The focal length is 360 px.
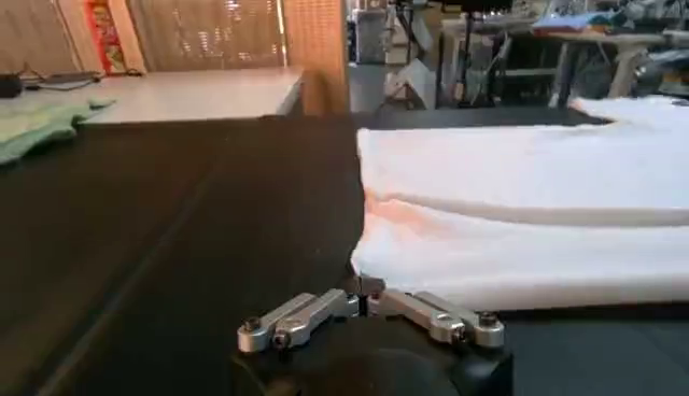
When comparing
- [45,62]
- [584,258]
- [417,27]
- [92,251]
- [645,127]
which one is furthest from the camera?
[417,27]

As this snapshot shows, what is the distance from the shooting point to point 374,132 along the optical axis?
504mm

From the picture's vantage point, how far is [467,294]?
0.214 meters

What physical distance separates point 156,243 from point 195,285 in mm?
74

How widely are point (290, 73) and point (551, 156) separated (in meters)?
0.775

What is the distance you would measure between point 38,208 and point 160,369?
283 mm

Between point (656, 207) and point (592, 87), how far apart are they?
3.024 meters

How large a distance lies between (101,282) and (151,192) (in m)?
0.145

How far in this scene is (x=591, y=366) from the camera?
183mm

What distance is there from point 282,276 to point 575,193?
0.896 feet

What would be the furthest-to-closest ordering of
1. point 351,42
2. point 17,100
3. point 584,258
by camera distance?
1. point 351,42
2. point 17,100
3. point 584,258

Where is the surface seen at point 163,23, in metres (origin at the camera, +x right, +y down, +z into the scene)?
(-0.606, -0.593, 1.196)

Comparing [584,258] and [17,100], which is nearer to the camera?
[584,258]

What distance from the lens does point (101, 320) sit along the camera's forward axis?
0.743 ft

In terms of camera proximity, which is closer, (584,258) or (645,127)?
(584,258)

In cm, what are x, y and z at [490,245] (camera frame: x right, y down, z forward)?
(10.9, 3.5, 26.0)

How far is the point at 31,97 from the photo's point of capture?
33.05 inches

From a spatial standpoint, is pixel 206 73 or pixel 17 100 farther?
pixel 206 73

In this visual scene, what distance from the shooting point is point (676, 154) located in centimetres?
39.3

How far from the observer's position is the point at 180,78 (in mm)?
1018

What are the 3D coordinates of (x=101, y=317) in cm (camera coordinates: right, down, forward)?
(-15.5, 7.7, 22.7)

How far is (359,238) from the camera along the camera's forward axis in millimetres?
292

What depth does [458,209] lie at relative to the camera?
318 mm
